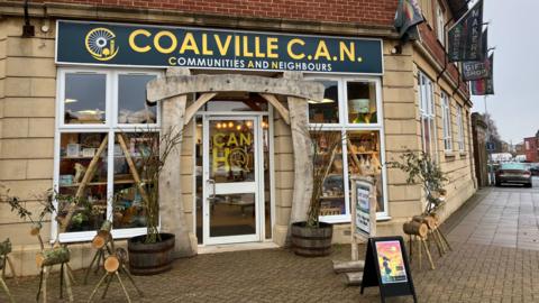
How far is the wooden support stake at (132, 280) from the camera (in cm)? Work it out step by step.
Edges: (121, 264), (142, 296)
Real size ≈ 47.0 cm
Size in the image = √((142 − 121)² + (296 − 264)²) = 38 px
Focal length ≈ 360 px
Depth = focal length × real size ÷ size in the image = 360 × 47.0 ÷ 38 = 445.3 cm
